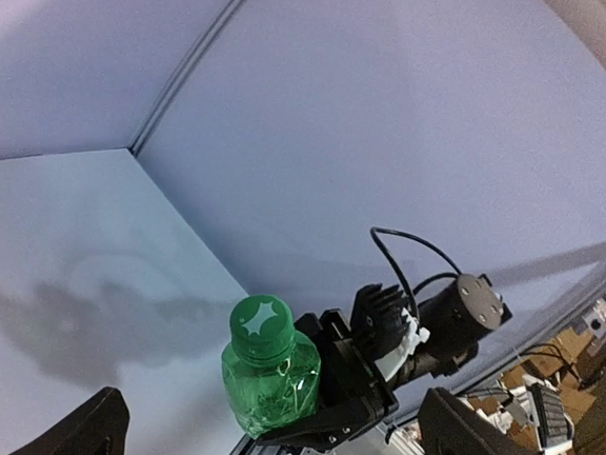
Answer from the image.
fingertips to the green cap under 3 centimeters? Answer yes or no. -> no
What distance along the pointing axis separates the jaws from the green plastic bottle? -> around 6.0 centimeters
